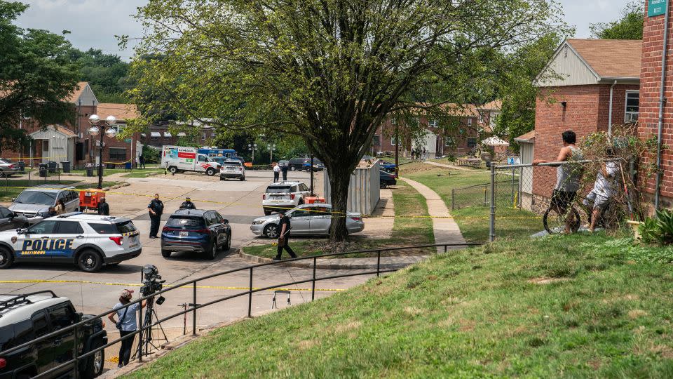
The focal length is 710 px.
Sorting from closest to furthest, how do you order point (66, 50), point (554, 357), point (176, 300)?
point (554, 357) < point (176, 300) < point (66, 50)

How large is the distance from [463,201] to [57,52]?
28.7 meters

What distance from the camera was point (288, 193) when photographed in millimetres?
34844

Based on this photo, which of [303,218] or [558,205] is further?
[303,218]

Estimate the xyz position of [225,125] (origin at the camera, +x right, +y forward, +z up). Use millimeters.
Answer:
(-3478, 22109, 2008)

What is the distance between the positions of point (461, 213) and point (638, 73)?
10339mm

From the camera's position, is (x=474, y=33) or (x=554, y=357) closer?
(x=554, y=357)

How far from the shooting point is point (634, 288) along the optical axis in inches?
302

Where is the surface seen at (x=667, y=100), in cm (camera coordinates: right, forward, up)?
(530, 1130, 142)

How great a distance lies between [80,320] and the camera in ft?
36.5

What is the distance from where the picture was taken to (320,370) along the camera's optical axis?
7043 mm

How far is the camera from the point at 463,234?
2616cm

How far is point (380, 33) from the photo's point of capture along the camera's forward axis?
21062mm

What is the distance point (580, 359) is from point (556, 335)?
0.76m

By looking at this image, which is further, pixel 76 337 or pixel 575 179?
pixel 575 179

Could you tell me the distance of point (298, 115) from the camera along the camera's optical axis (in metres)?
22.3

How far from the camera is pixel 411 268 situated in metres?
12.3

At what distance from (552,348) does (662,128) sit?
6432mm

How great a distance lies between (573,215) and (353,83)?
1082cm

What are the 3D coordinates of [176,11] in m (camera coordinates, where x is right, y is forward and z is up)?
(-4.83, 21.28, 5.35)

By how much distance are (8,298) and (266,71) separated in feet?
39.7

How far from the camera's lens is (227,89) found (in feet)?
70.2

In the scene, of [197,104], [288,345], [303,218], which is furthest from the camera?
[303,218]
